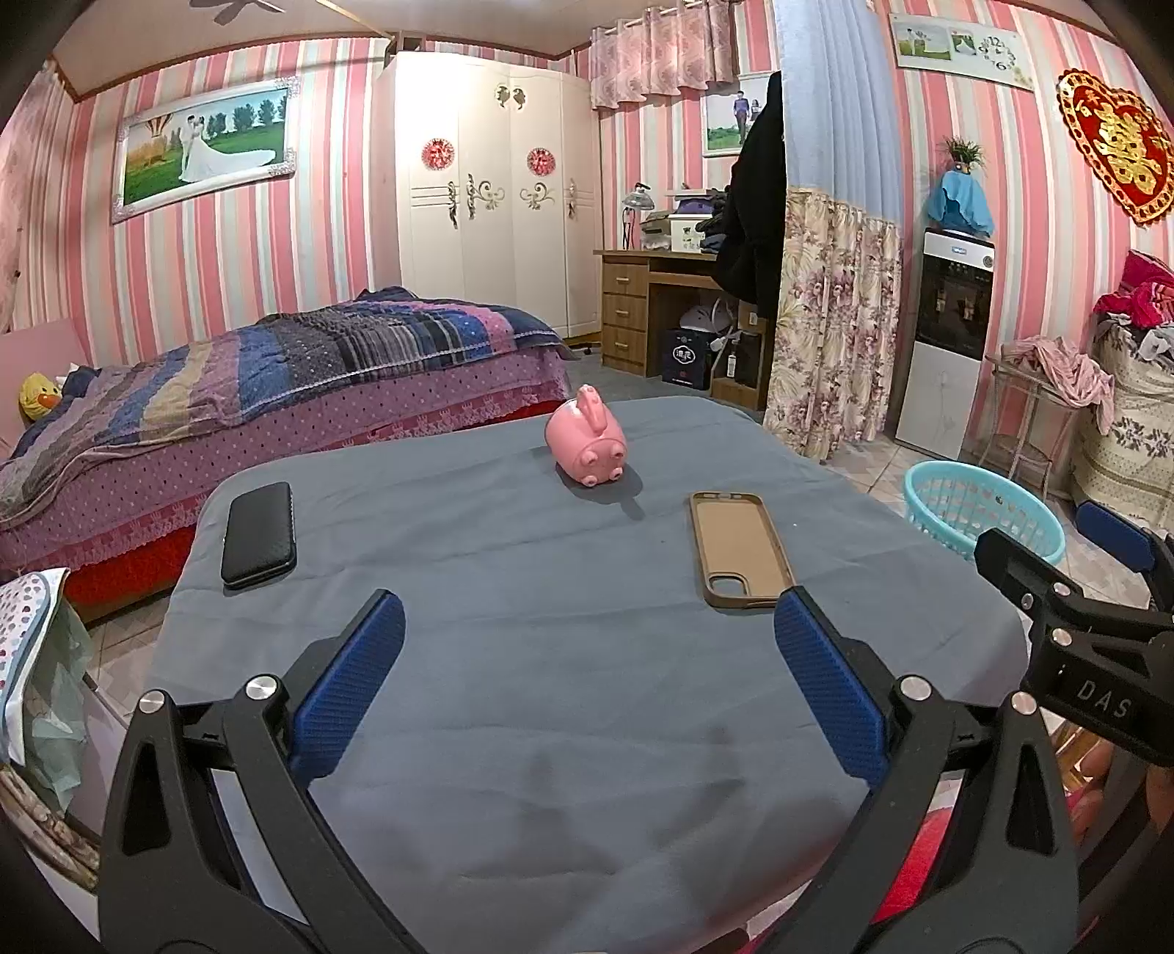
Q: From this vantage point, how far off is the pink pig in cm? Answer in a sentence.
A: I'd say 44.6 centimeters.
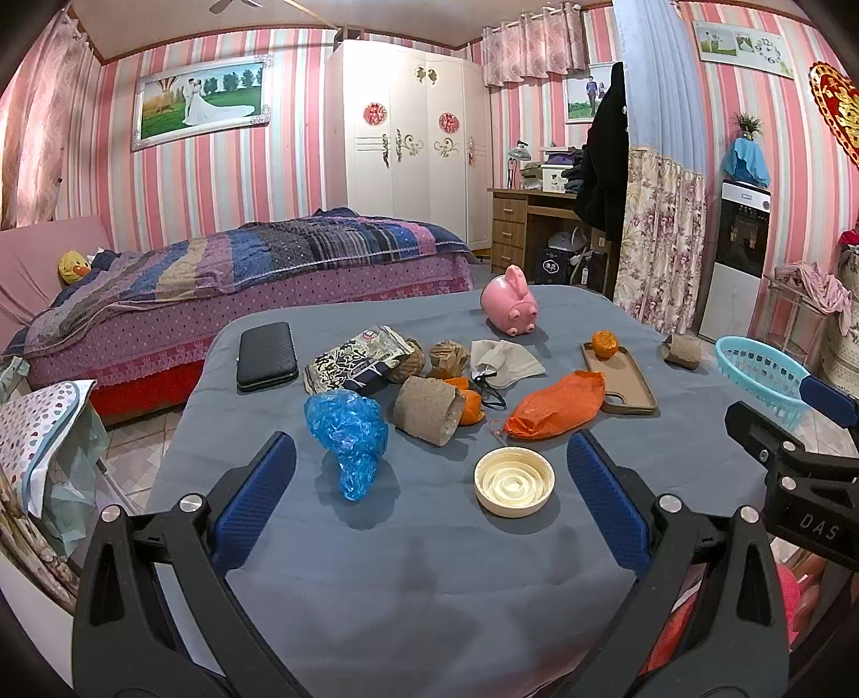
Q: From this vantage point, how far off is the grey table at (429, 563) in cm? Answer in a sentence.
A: I'd say 18.0 centimeters.
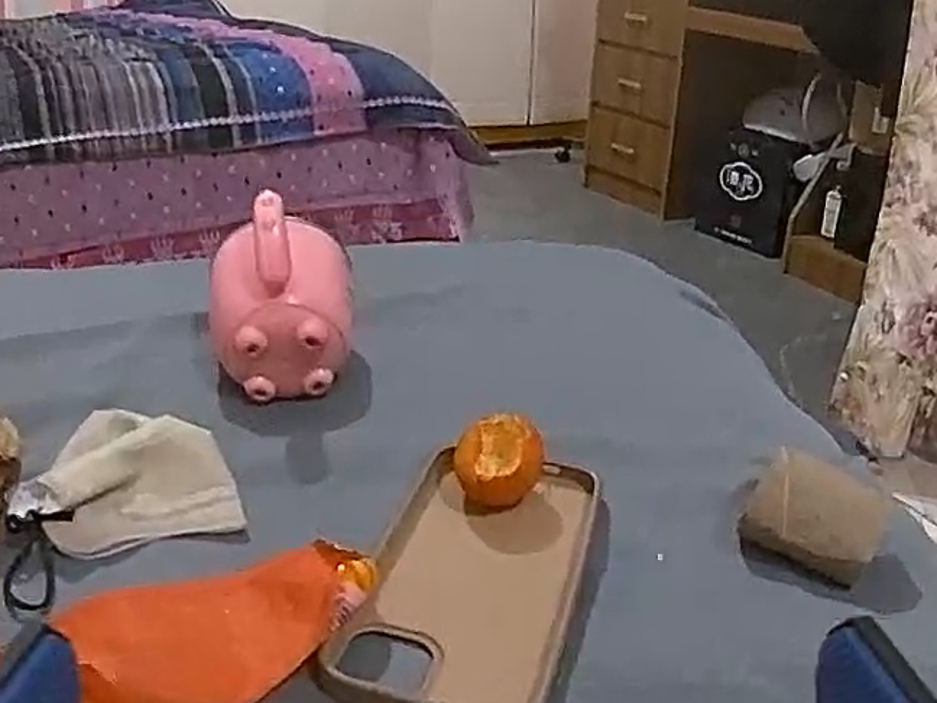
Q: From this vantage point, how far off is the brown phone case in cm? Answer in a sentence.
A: I'd say 31.9 centimeters.
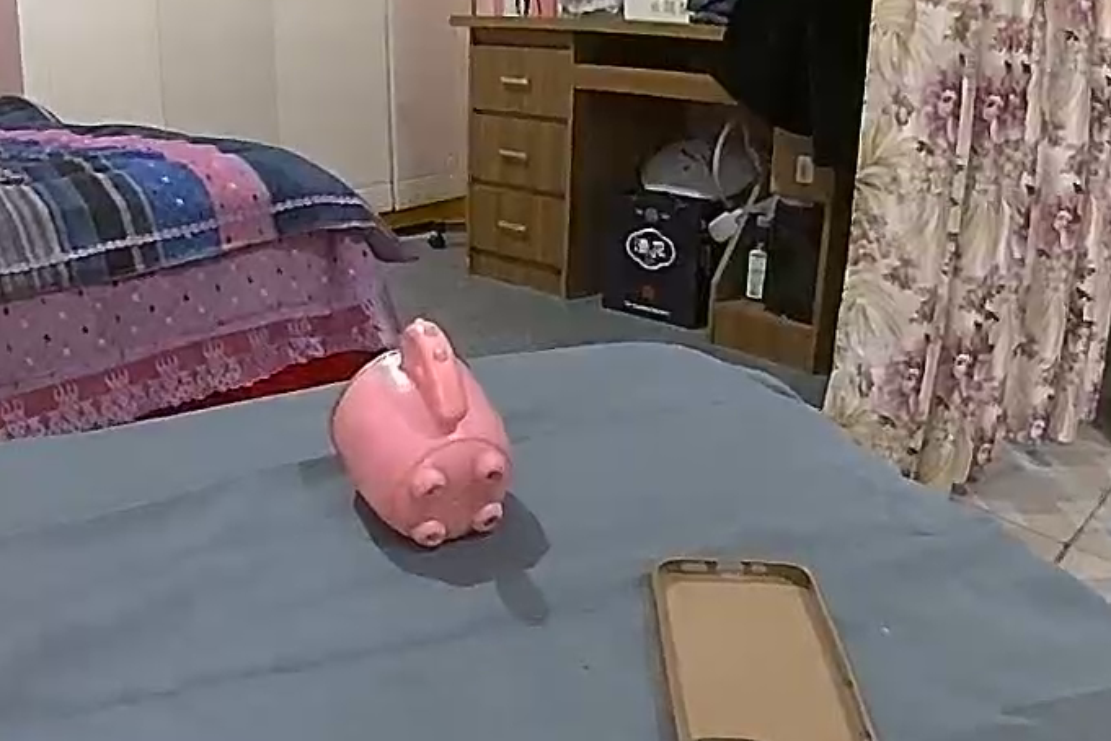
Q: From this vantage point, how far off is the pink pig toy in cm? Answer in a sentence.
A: I'd say 44.5 centimeters.
